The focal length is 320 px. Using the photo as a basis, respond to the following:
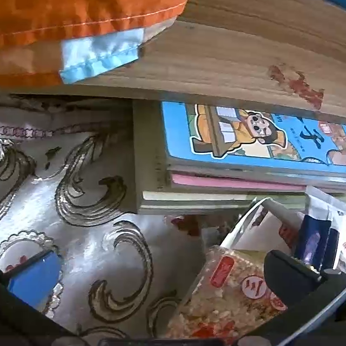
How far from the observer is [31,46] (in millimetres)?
138

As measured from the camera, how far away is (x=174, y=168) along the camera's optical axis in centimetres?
22.9

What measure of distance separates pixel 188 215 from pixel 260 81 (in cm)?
13.9

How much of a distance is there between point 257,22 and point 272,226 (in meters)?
0.21

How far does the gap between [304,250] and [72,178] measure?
0.617ft

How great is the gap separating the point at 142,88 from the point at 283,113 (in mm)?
134

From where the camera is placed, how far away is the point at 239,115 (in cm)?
26.2

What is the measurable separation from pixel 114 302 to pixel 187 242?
7.5 cm

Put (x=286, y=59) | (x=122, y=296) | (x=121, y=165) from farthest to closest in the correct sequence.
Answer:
(x=286, y=59), (x=121, y=165), (x=122, y=296)

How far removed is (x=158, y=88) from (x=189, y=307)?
15.9cm

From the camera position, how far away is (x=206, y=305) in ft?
0.57

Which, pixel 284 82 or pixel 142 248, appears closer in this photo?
pixel 142 248

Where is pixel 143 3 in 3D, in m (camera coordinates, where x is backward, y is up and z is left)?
(-0.145, 0.087, 0.014)

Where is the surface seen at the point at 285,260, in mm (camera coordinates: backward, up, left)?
(-120, -35, -46)

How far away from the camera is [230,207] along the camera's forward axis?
259 mm

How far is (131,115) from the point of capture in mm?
294

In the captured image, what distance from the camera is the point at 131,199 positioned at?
254 millimetres

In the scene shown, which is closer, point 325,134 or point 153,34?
point 153,34

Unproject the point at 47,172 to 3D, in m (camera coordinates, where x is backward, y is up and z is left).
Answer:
(-0.232, 0.001, 0.098)

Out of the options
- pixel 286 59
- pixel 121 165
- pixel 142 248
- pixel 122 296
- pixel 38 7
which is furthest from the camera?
pixel 286 59

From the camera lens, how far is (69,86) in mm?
218

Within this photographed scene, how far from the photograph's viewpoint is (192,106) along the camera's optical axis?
0.25 metres

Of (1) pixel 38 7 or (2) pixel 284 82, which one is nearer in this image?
(1) pixel 38 7
